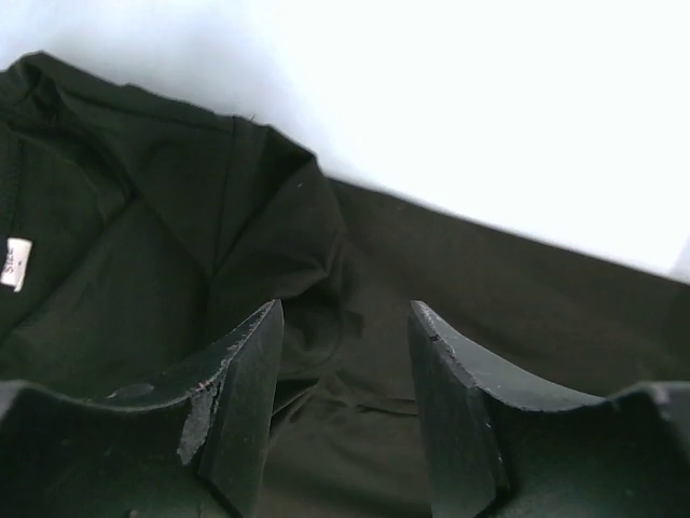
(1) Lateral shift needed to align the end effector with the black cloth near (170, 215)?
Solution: left: 3.5 inches
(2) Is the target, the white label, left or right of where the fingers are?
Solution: left
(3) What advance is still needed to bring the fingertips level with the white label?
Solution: around 2.6 inches
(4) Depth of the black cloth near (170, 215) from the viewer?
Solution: around 8.5 inches
